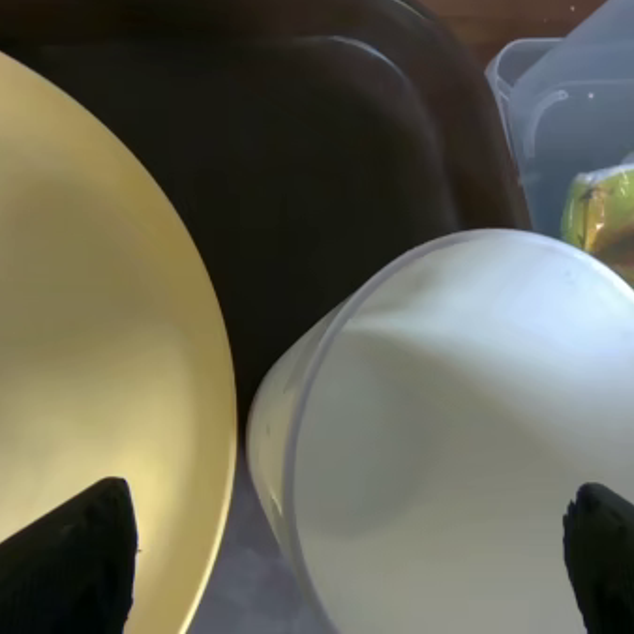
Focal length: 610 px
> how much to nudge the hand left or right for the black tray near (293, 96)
1.8 centimetres left
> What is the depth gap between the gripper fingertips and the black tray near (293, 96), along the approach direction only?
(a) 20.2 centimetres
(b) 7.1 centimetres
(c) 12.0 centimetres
c
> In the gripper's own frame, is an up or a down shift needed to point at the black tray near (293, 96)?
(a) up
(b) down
a
